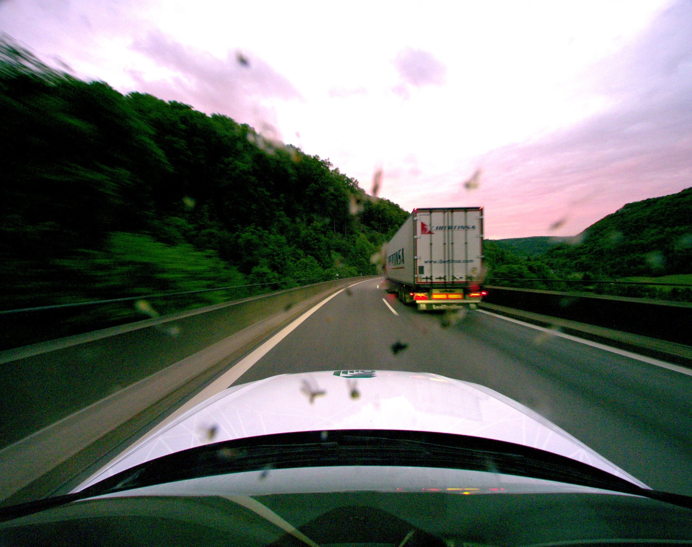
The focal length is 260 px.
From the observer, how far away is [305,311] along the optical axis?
10.5 m

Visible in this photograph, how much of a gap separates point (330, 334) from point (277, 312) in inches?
141

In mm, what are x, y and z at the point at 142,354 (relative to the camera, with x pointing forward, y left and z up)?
(3532, 2842, -1115)

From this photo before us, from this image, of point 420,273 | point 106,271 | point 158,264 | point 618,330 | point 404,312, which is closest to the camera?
point 618,330

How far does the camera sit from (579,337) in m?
5.97

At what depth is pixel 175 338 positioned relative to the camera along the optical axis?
13.8 ft

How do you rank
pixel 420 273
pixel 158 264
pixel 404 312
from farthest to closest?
1. pixel 158 264
2. pixel 404 312
3. pixel 420 273

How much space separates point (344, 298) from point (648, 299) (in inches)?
480

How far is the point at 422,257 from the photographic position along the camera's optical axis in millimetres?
8870

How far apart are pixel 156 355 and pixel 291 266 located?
67.8m

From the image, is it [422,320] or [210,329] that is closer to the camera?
[210,329]

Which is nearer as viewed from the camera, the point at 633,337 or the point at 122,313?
the point at 633,337

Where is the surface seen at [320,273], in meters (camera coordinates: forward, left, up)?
(70.19, 8.16, -0.54)

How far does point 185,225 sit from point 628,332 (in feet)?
266

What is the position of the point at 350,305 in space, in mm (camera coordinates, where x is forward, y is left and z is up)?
(12561, -8, -1588)

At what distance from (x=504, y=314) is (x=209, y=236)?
7877 centimetres

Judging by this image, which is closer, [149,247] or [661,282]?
[661,282]

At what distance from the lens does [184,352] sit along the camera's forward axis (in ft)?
14.3

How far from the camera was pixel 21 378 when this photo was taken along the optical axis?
7.35 feet

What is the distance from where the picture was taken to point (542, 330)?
681 cm

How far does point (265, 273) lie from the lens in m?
64.5

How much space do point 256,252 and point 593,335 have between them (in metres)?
70.5

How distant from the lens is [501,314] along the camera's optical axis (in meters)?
9.41
